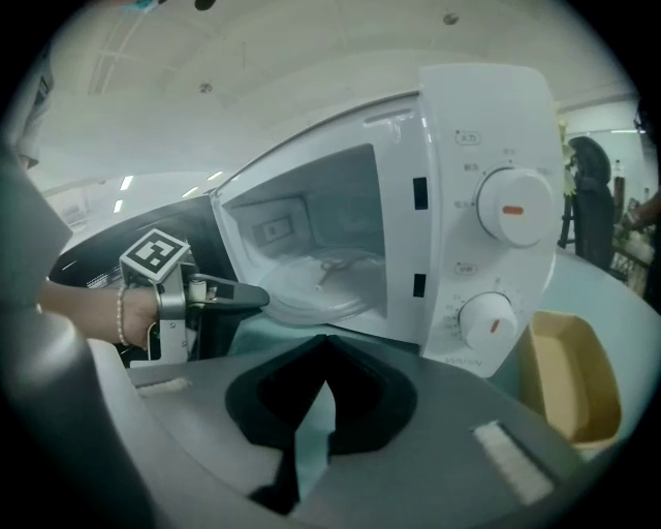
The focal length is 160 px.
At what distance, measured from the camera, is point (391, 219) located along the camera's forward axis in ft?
0.405

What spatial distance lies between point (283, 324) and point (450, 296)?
9.03 inches

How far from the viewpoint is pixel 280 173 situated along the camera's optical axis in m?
0.160

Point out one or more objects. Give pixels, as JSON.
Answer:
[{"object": "yellow tray", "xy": [573, 377]}]

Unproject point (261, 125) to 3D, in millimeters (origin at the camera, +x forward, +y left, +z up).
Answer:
(2153, 1169, 2413)

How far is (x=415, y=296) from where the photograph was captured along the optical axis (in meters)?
0.137

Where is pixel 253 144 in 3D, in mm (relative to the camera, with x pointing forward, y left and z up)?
(2333, 1358, 2154)

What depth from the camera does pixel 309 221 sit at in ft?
1.551

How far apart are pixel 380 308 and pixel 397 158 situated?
158 mm

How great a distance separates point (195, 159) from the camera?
1.701 meters

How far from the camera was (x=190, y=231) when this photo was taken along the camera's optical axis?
22.9cm

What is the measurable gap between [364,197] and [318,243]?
19.9 centimetres

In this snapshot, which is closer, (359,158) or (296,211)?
(359,158)

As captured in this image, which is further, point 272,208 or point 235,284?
point 272,208

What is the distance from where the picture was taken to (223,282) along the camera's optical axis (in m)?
0.169

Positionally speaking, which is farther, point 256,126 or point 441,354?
point 256,126

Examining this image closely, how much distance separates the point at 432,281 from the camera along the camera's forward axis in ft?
0.372

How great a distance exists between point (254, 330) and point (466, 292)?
0.281 metres
